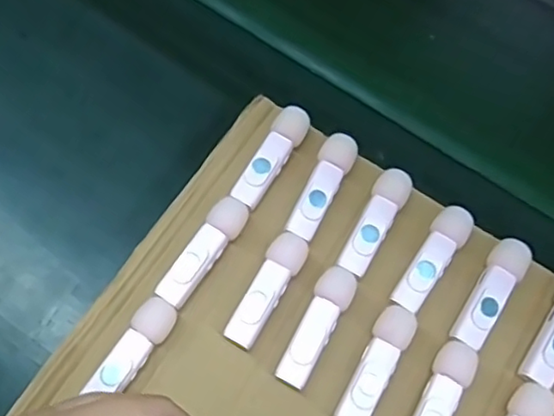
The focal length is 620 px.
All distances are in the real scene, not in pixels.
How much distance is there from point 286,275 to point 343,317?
0.038m

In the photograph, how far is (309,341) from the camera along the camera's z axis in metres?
0.312

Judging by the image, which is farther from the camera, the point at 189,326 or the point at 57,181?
the point at 57,181

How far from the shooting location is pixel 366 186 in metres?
0.352

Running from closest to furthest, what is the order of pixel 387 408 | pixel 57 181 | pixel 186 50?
pixel 387 408
pixel 57 181
pixel 186 50

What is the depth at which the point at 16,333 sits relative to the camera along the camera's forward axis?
0.356 m

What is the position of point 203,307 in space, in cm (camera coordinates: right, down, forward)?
(-3.9, 5.2, 32.5)

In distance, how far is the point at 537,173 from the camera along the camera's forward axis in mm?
807

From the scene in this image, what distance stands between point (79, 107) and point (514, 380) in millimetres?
310

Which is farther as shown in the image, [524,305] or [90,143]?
[90,143]

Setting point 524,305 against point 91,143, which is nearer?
point 524,305

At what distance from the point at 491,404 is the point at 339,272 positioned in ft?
0.333

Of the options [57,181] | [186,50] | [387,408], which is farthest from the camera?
[186,50]

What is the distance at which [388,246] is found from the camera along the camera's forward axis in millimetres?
340

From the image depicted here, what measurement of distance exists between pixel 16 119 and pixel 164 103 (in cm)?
9.8

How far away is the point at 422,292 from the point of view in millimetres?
326

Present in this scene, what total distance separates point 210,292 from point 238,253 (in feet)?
0.086

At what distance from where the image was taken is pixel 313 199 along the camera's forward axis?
0.336 metres

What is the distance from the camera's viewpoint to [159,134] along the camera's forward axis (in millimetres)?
414

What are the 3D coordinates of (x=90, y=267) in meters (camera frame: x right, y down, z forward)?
(-0.113, 0.036, 0.374)

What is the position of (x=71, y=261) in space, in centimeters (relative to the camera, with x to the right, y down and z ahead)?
(-12.5, 3.3, 37.4)

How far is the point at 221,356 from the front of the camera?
0.319 meters

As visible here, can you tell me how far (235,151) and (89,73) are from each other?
13.4cm
